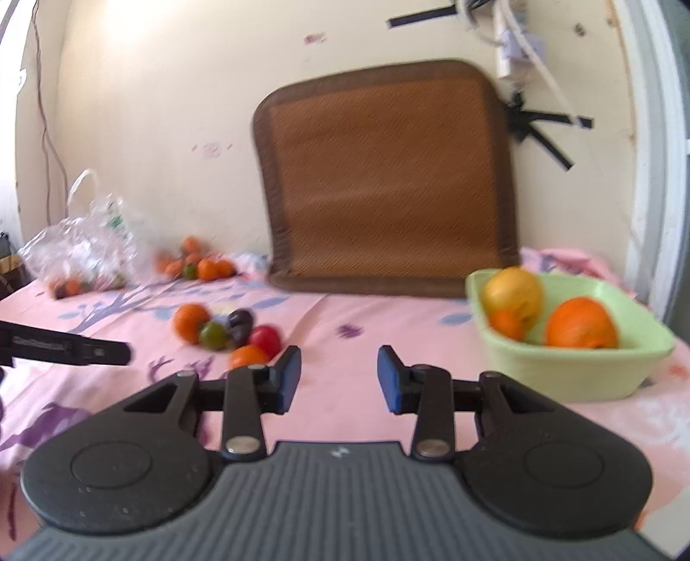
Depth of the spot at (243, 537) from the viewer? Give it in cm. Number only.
3.4

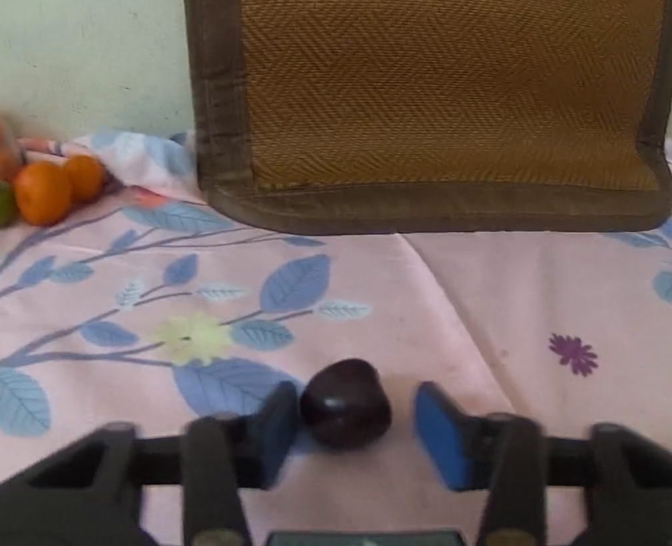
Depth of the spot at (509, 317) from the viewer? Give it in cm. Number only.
21.8

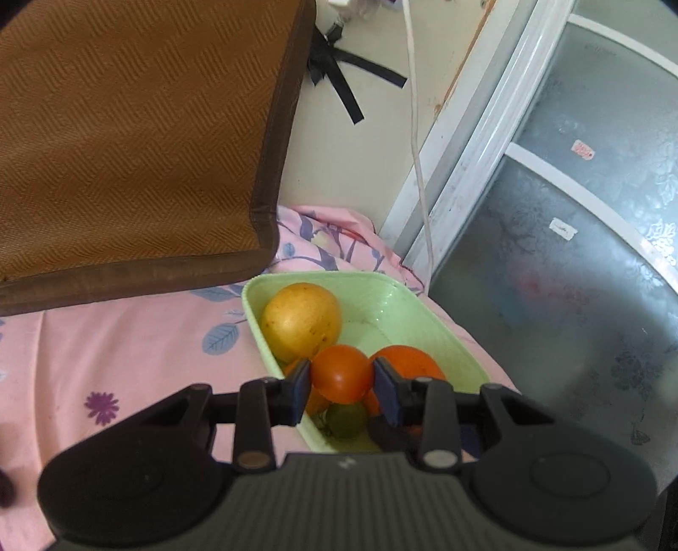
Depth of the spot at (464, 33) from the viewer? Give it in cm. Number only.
35.9

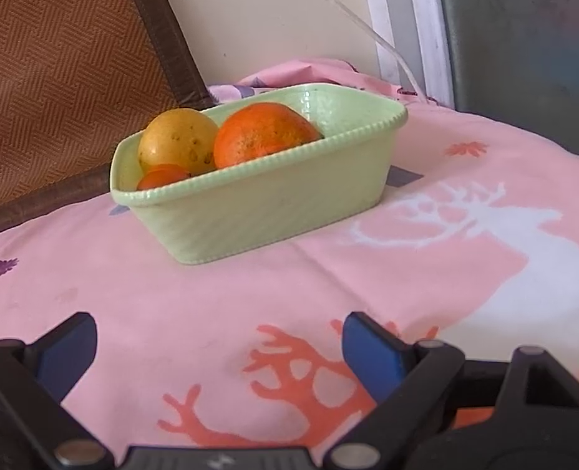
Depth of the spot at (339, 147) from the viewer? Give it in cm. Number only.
23.1

